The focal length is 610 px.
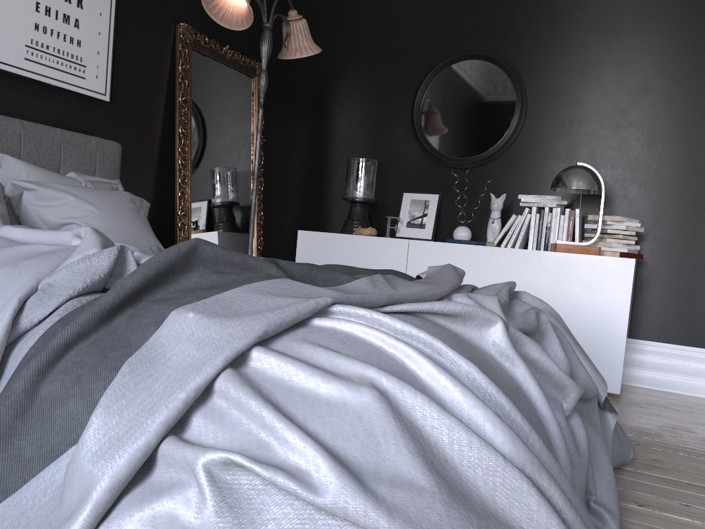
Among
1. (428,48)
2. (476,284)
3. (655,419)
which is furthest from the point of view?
(428,48)

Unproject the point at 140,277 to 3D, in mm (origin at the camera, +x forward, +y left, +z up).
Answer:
(1324, 461, -3)

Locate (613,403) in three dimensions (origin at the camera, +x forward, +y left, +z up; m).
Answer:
(3.69, -1.58, -0.77)

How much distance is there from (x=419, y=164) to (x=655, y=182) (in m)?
1.74

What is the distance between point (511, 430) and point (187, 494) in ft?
1.92

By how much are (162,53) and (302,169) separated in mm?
1748

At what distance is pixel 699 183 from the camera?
162 inches

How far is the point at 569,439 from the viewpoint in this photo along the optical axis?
178cm

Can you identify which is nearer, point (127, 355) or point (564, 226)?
point (127, 355)

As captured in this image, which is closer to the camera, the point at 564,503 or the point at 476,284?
the point at 564,503

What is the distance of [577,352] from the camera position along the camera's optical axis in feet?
7.40

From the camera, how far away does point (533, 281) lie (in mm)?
3974

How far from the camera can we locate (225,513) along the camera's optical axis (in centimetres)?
86

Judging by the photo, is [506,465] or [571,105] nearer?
[506,465]

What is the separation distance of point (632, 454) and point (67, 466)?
232cm

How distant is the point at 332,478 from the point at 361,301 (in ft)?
2.04

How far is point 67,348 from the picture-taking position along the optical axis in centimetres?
119

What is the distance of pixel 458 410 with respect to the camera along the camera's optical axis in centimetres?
114

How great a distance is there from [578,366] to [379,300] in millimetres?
1003

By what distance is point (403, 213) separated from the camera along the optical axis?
16.4 feet

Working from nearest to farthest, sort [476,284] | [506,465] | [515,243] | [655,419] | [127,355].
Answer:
[506,465], [127,355], [655,419], [476,284], [515,243]

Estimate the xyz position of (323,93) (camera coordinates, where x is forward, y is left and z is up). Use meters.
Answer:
(5.37, 0.25, 1.61)

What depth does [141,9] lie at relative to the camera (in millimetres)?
3814
